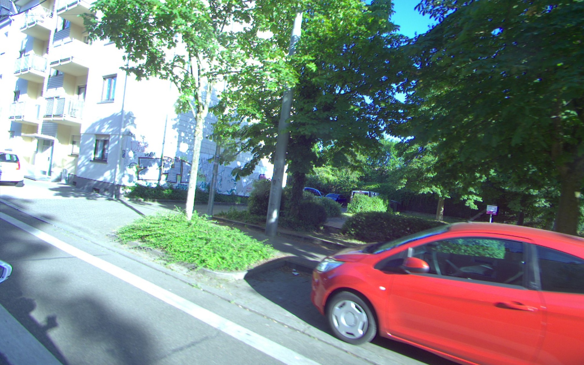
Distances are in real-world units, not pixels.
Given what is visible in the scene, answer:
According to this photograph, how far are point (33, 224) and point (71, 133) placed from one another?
12.8 meters

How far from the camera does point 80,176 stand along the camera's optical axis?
15152mm

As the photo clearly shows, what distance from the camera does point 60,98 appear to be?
15.2 meters

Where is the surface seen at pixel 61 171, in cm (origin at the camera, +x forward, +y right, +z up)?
(1713, -1323, 108)

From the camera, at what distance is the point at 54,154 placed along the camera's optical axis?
1691 centimetres

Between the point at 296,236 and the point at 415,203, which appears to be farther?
the point at 415,203

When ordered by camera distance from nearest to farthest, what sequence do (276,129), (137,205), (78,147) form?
(276,129) → (137,205) → (78,147)

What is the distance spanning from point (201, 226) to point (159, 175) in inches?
375

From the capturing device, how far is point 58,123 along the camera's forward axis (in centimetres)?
1676

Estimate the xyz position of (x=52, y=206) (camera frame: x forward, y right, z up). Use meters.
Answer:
(9.45, -7.58, -0.49)

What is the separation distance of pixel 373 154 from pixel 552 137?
14.9 ft

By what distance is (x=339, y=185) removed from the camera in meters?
37.7

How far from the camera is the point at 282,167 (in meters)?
8.32

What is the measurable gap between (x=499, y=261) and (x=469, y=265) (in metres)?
0.34

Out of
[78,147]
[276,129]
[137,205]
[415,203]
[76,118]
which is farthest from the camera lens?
[415,203]

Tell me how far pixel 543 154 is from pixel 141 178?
1435 centimetres

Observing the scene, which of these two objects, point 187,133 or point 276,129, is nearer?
point 276,129

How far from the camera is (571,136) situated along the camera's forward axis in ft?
20.1

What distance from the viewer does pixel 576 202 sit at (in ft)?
20.8

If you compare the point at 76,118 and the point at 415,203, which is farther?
the point at 415,203

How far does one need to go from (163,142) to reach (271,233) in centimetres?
909

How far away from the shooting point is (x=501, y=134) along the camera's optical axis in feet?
17.4

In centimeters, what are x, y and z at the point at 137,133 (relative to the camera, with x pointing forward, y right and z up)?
(1338, -697, 244)
